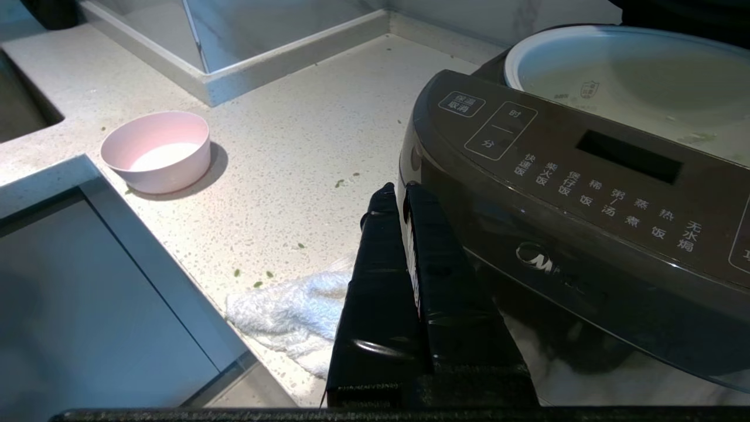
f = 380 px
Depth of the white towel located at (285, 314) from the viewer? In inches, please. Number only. 11.9
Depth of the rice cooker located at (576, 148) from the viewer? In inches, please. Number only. 6.9
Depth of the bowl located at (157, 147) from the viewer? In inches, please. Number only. 19.1
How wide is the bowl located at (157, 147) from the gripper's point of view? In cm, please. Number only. 11.5
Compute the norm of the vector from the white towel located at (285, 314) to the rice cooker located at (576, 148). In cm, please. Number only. 23.8
